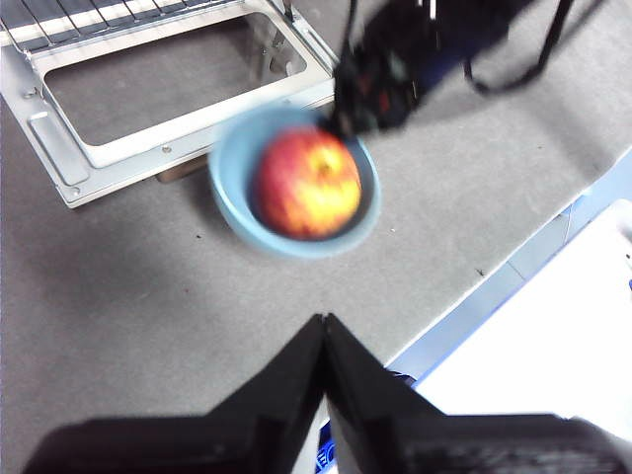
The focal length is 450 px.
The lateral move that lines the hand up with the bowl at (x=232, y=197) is 2.6 inches to the left.
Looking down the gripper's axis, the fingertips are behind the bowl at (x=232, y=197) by 7.9 inches.
